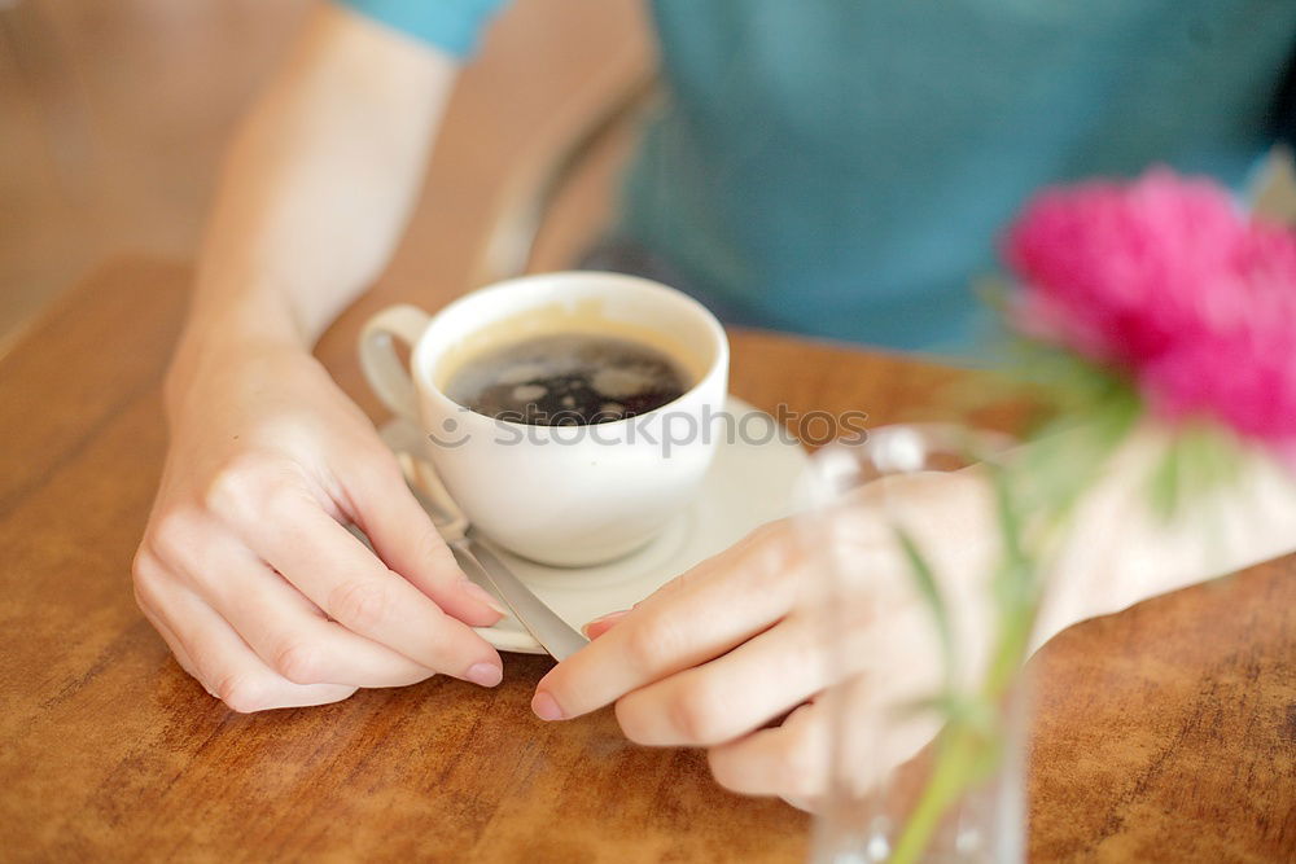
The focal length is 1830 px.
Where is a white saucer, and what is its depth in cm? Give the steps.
Position in the image: (684, 540)
Edges: (478, 630), (805, 463)
Span in the image = sqrt((805 - 478)**2 + (630 - 463)**2) = 367 px
Actual span ~ 11.0 cm
Depth = focal length * actual span / span in the image = 1830 * 11.0 / 367 = 54.9 cm
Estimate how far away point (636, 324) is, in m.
0.574
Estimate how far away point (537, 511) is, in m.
0.511
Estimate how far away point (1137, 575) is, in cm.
50.7
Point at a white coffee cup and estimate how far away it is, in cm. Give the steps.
Position in the image: (557, 461)
Edges: (360, 358), (710, 456)
Span in the image = sqrt((710 - 360)**2 + (456 - 358)**2) = 363 px
Actual span ~ 10.3 cm
Depth = focal length * actual span / span in the image = 1830 * 10.3 / 363 = 51.9 cm
